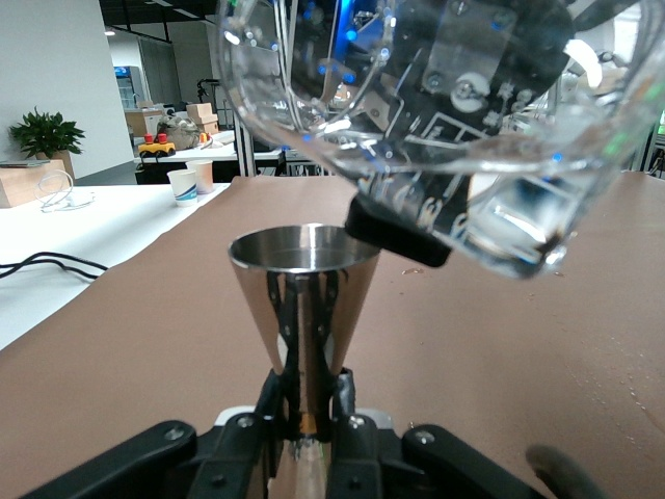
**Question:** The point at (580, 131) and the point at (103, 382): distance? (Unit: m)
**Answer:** 0.430 m.

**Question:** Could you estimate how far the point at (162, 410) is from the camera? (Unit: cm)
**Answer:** 34.6 cm.

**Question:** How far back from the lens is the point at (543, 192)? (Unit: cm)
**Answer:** 10.4 cm.

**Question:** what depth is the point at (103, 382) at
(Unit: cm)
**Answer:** 38.3 cm.

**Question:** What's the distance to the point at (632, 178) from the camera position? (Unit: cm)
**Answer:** 108.2 cm.

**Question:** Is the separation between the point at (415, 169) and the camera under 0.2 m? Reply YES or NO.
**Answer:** YES.

